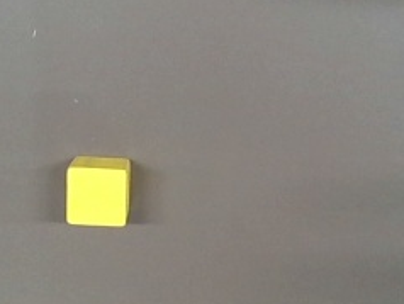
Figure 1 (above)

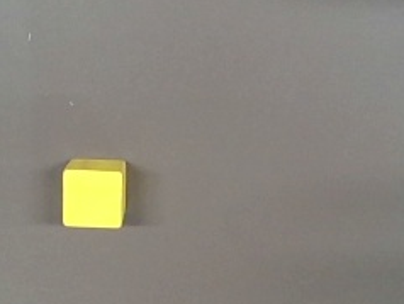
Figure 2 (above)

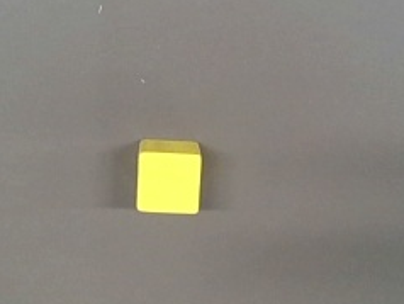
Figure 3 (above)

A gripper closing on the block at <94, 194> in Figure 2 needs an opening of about 5.4 centimeters.
